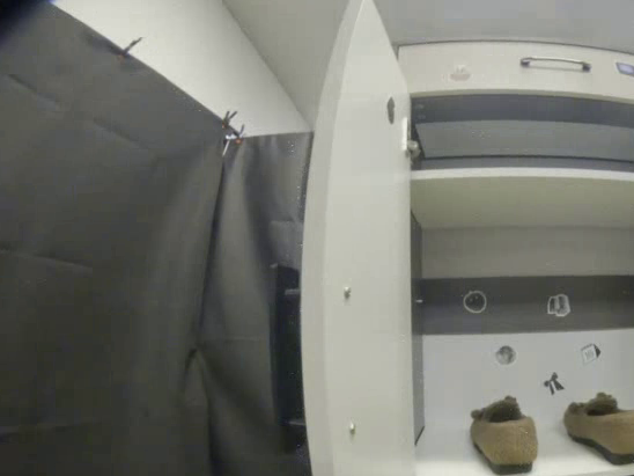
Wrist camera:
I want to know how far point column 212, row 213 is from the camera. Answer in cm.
127.6 centimetres
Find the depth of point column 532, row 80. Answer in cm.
46.8 centimetres
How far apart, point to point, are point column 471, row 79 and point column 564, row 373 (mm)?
635 millimetres
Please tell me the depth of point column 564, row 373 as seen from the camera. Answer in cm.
54.2 centimetres
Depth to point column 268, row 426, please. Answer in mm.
964 millimetres
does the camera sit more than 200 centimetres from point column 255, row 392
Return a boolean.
false
